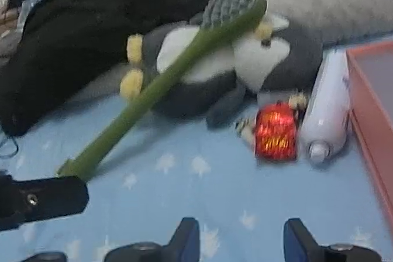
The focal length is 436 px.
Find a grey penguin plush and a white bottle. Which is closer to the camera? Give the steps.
Grey penguin plush: pixel (233, 67), depth ≈ 67.9 cm
White bottle: pixel (329, 114), depth ≈ 54.8 cm
Comparison: 54.8 < 67.9
Closer: white bottle
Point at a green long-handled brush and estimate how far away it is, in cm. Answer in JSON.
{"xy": [168, 73], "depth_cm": 65.2}
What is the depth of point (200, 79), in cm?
66.8
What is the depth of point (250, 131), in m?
0.616
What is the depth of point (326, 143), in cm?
52.4
